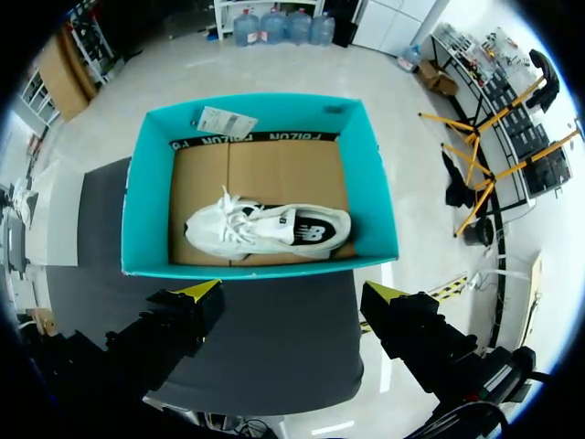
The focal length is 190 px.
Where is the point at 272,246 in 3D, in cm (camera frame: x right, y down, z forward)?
(-3.0, 4.4, 27.2)

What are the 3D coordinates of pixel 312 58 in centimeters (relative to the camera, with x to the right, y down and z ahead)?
(19.5, -169.7, 157.4)

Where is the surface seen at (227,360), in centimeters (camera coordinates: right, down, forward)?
(-14.4, 31.3, 31.3)

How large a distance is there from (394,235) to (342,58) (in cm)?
233.9

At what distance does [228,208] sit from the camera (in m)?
0.293

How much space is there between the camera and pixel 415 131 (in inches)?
58.93

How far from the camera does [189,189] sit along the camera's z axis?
375 millimetres

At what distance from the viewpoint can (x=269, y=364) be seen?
1.059 ft

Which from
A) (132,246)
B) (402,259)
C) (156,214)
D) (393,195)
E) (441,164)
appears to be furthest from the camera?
(441,164)

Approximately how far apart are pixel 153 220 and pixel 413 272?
1.528 m

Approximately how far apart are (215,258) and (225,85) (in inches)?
66.68

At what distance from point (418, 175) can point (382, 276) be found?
909 mm

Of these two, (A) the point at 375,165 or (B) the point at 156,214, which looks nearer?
(A) the point at 375,165

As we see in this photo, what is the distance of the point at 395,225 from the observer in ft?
0.812

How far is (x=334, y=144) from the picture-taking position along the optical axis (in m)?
0.431

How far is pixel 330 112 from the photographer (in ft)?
1.076

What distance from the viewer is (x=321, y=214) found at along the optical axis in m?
0.307

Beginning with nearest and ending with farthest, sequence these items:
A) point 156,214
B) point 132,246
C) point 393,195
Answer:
1. point 132,246
2. point 156,214
3. point 393,195

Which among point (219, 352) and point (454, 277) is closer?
point (219, 352)

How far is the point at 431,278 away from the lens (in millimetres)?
1209

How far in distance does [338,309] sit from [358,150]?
0.322m

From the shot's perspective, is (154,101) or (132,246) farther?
(154,101)

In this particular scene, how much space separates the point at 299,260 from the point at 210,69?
2074 mm
